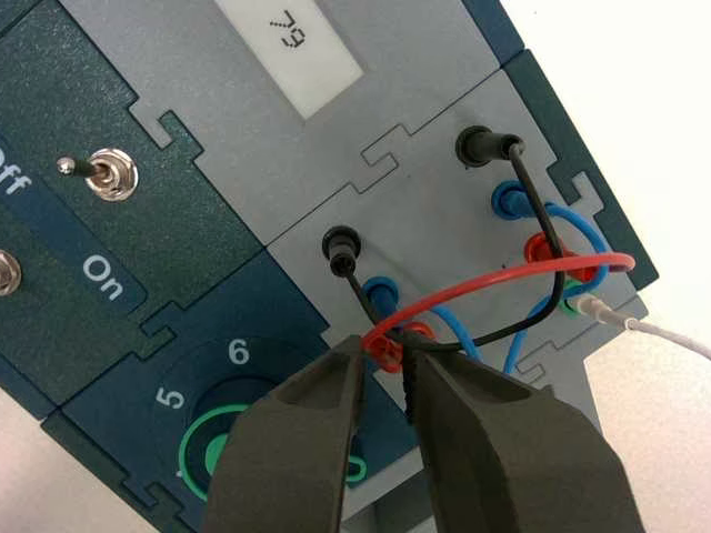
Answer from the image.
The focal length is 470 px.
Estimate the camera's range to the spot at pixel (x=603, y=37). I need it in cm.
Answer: 15.6 cm
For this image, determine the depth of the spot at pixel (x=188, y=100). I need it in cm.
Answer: 14.9 cm
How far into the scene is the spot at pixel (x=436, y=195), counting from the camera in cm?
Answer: 16.2 cm
